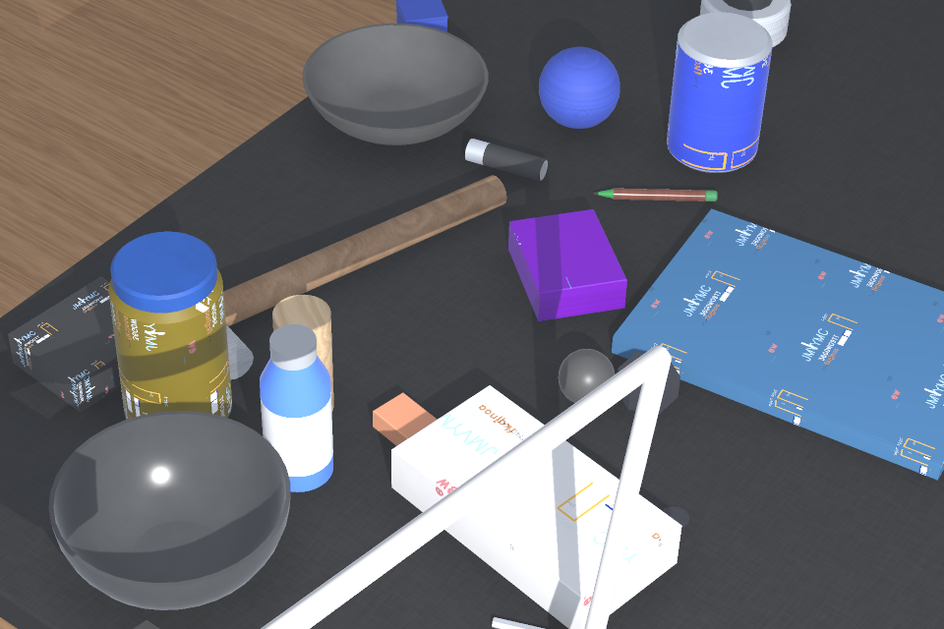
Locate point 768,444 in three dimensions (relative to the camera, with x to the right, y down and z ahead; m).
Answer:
(0.205, 0.090, 1.402)

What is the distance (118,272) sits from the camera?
131.5 centimetres

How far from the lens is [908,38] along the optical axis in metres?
1.78

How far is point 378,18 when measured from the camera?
3.06 m

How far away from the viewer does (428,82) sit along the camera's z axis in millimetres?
1701

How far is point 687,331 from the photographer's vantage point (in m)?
1.46

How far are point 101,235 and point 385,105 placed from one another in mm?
1068

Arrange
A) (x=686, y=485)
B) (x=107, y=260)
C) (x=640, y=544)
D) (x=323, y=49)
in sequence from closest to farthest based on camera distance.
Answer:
(x=640, y=544), (x=686, y=485), (x=107, y=260), (x=323, y=49)

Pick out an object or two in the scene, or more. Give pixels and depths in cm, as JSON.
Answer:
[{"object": "bowl", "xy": [395, 83], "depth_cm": 170.4}, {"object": "box", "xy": [72, 347], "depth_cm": 141.7}]

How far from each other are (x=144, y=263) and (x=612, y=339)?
35.7 cm

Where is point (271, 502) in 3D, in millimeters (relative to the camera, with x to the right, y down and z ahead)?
(-129, 122, 1309)

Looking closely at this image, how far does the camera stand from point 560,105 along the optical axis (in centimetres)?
163.2

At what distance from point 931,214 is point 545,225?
314 millimetres

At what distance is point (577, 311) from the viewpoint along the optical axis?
149.4 cm

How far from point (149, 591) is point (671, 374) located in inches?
16.13

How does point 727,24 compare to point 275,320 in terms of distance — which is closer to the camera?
point 275,320

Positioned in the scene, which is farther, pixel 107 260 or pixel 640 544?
pixel 107 260

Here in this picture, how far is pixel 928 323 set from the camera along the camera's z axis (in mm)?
1474
